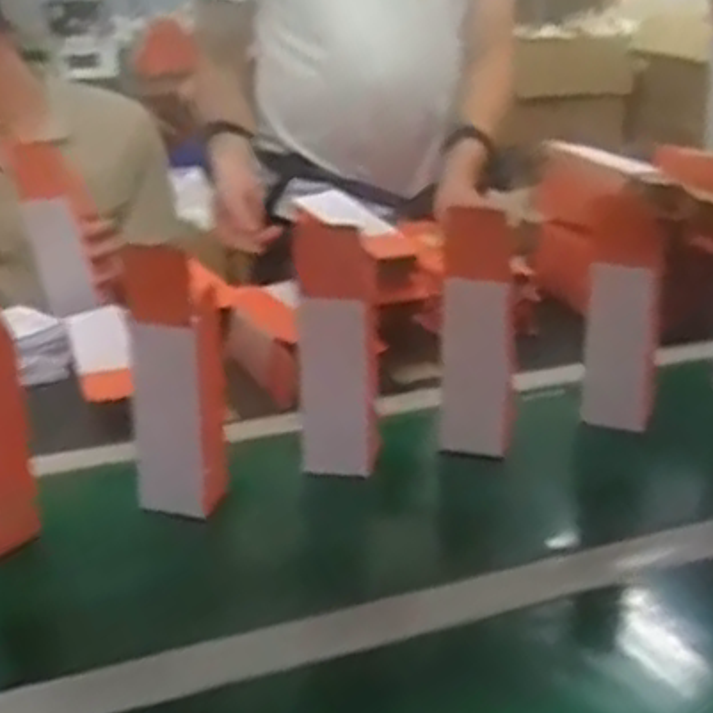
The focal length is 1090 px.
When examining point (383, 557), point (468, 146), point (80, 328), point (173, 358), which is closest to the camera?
point (173, 358)

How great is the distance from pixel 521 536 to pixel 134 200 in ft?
2.497

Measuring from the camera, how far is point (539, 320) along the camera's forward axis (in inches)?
54.69

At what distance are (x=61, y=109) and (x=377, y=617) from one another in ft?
3.385

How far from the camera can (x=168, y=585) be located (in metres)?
0.998

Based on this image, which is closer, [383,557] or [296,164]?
[383,557]

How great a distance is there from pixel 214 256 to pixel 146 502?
721 mm

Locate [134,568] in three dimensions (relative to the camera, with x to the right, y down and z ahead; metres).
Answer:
(-0.201, 0.191, 0.990)

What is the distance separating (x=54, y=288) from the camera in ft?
4.309

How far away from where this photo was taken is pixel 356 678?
121.3 cm

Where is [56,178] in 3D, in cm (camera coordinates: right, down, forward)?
(-35.7, -21.1, 128.6)

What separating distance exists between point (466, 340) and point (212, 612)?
34.3cm

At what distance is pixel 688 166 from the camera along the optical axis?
1.510m

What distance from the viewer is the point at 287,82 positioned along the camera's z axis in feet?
4.924

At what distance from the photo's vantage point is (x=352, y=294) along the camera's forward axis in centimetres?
94.6

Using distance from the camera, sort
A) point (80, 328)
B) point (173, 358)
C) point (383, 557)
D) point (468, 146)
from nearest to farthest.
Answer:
point (173, 358) → point (383, 557) → point (80, 328) → point (468, 146)

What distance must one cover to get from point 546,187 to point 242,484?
0.709m

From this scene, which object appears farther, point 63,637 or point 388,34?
point 388,34

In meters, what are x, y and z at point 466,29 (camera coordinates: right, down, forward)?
(0.159, -0.471, 1.549)

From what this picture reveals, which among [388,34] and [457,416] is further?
[388,34]

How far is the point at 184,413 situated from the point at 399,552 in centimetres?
30.5

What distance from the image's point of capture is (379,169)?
149.8 cm

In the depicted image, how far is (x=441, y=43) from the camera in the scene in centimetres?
153.6
